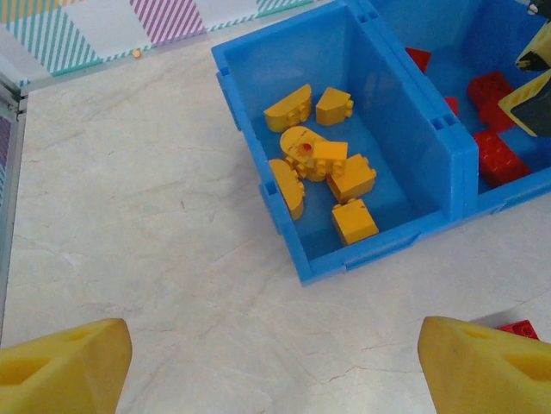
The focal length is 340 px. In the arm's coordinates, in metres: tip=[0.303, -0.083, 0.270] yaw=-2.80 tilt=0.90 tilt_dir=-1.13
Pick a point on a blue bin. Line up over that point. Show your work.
Blue bin: at (345, 45)
Where the gripper would land: (306, 358)
Error right in the image ≈ 0.063 m
Error up in the image ≈ 0.308 m
Image right, in the arm's axes = (cos(yaw), sin(yaw)) = (cos(-2.80), sin(-2.80)) = (-0.942, -0.335)
Image up, in the arm's axes = (-sin(yaw), cos(yaw)) = (0.335, -0.942)
Move = error right × image right + error up × image up = 0.063 × (-0.942, -0.335) + 0.308 × (0.335, -0.942) = (0.044, -0.311) m
Goal = tip + move = (0.303, -0.083) + (0.044, -0.311) = (0.347, -0.394) m
Distance to move = √(0.044² + (-0.311)²) = 0.314 m
Lined up to begin with (within 0.02 m)? 0.314 ≥ 0.02, so no
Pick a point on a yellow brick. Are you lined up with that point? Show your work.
Yellow brick: at (353, 220)
Where the gripper would land: (306, 358)
Error right in the image ≈ 0.054 m
Error up in the image ≈ 0.121 m
Image right, in the arm's axes = (cos(yaw), sin(yaw)) = (cos(-2.80), sin(-2.80)) = (-0.942, -0.335)
Image up, in the arm's axes = (-sin(yaw), cos(yaw)) = (0.335, -0.942)
Move = error right × image right + error up × image up = 0.054 × (-0.942, -0.335) + 0.121 × (0.335, -0.942) = (-0.010, -0.132) m
Goal = tip + move = (0.303, -0.083) + (-0.010, -0.132) = (0.293, -0.215) m
Distance to move = √((-0.010)² + (-0.132)²) = 0.132 m
Lined up (within 0.02 m)? 0.132 ≥ 0.02, so no
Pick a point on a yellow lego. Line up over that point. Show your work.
Yellow lego: at (294, 109)
Where the gripper would land: (306, 358)
Error right in the image ≈ 0.001 m
Error up in the image ≈ 0.264 m
Image right, in the arm's axes = (cos(yaw), sin(yaw)) = (cos(-2.80), sin(-2.80)) = (-0.942, -0.335)
Image up, in the arm's axes = (-sin(yaw), cos(yaw)) = (0.335, -0.942)
Move = error right × image right + error up × image up = 0.001 × (-0.942, -0.335) + 0.264 × (0.335, -0.942) = (0.087, -0.249) m
Goal = tip + move = (0.303, -0.083) + (0.087, -0.249) = (0.390, -0.332) m
Distance to move = √(0.087² + (-0.249)²) = 0.264 m
Lined up to begin with (within 0.02 m)? 0.264 ≥ 0.02, so no
